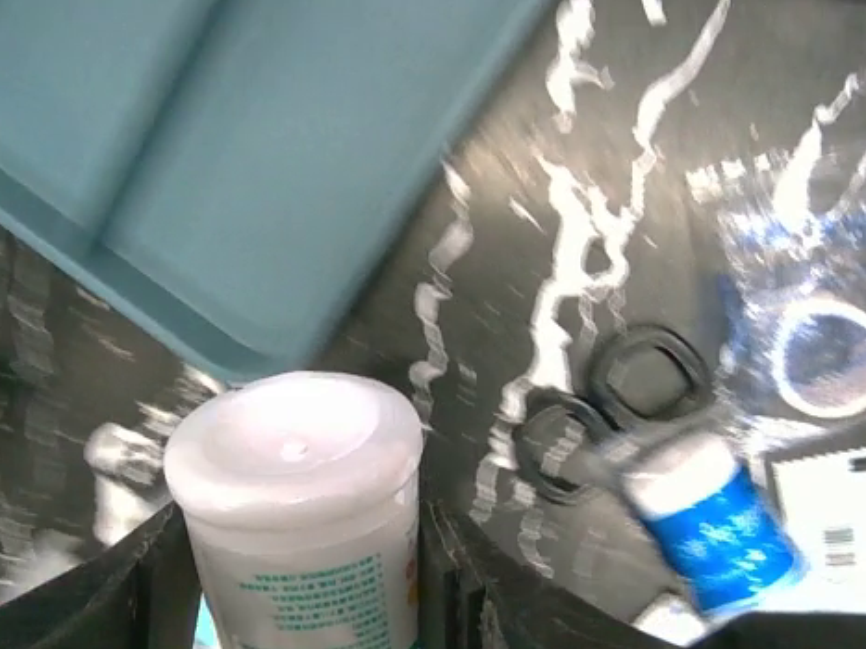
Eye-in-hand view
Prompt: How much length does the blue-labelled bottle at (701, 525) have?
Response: ~4.5 centimetres

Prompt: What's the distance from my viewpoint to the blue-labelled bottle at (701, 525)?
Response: ~19.0 centimetres

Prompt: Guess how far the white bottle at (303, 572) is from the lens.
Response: ~11.8 centimetres

